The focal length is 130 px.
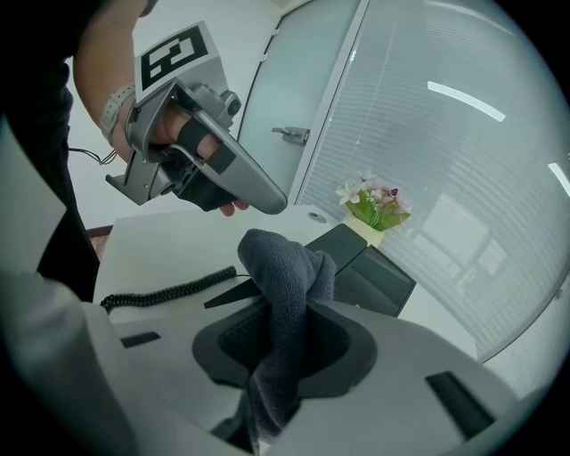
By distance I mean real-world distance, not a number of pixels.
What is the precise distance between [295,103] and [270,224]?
0.675 m

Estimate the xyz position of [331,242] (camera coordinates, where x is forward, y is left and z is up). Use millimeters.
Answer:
(152, -53, -17)

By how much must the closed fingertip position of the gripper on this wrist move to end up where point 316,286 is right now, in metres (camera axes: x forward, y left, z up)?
(-0.002, -0.032, 0.005)

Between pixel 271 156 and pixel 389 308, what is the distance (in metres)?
0.829

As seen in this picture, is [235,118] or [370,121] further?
[235,118]

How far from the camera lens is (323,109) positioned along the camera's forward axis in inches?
16.84

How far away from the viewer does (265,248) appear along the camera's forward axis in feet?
0.318

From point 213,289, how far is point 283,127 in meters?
0.787

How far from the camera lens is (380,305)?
0.097 m

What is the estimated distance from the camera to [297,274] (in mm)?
93

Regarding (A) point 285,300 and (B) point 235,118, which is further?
(B) point 235,118

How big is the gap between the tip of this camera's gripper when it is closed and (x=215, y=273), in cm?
8.8

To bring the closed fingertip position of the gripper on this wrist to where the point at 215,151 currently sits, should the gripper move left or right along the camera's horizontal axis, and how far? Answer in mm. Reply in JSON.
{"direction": "left", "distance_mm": 41}

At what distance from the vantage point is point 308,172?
1.825ft

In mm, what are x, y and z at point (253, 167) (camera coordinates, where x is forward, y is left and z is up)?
(93, 24, 44)

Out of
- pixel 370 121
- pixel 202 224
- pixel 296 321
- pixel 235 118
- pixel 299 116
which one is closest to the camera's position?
pixel 296 321

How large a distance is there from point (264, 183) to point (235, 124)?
129.8 cm

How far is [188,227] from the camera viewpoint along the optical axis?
8.41 inches

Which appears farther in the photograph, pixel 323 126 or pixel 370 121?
pixel 323 126

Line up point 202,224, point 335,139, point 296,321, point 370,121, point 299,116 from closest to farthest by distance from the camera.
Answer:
point 296,321 < point 202,224 < point 370,121 < point 335,139 < point 299,116

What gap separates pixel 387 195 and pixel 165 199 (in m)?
1.520

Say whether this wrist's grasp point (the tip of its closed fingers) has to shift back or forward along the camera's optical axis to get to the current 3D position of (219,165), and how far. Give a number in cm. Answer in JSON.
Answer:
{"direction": "back", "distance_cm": 2.4}

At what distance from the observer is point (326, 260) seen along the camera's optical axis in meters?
0.115

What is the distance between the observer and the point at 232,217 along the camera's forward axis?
0.284 metres

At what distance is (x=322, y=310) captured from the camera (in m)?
0.077

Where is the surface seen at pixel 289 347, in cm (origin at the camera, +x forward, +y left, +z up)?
(7.4, -0.3, -8.2)

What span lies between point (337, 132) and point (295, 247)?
1.763 feet
